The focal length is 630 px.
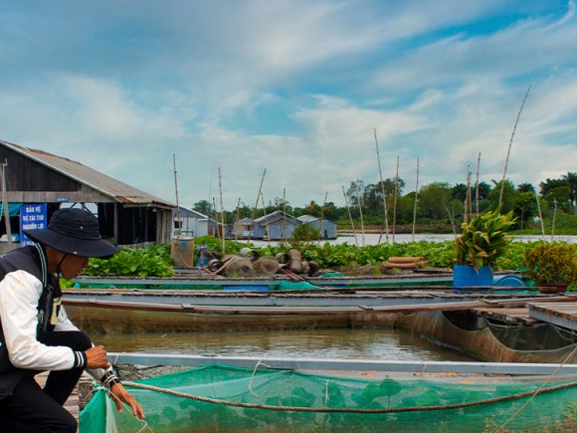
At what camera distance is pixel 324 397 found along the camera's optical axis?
3.95 metres

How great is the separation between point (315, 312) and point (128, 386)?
5.20 metres

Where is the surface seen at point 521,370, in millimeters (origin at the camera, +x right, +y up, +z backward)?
(1659, -1097, -4509)

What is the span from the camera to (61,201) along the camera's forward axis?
18070 millimetres

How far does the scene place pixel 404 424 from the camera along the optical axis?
13.3 ft

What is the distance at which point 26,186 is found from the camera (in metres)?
18.6

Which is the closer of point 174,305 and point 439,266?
point 174,305

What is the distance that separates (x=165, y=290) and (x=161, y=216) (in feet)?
50.9

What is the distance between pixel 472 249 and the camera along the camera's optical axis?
10179 mm

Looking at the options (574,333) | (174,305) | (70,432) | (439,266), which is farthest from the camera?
(439,266)

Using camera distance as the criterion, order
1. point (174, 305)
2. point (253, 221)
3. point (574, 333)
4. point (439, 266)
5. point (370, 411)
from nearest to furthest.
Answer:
point (370, 411)
point (574, 333)
point (174, 305)
point (439, 266)
point (253, 221)

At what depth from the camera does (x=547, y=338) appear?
7009 millimetres

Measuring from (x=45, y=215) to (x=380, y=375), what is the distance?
51.5 ft

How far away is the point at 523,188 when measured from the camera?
64634 millimetres

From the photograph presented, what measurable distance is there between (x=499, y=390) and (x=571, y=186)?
6348 centimetres

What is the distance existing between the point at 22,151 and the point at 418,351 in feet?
47.6

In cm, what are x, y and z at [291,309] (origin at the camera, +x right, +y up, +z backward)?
(5, -127, -870)

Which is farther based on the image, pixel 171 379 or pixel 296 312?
pixel 296 312

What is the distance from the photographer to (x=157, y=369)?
17.1ft

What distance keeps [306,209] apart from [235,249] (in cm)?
3367

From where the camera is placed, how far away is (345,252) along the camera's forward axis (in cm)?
1668

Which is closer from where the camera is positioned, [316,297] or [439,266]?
[316,297]

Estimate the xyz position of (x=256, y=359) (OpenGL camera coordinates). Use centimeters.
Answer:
(-22, -97, -428)
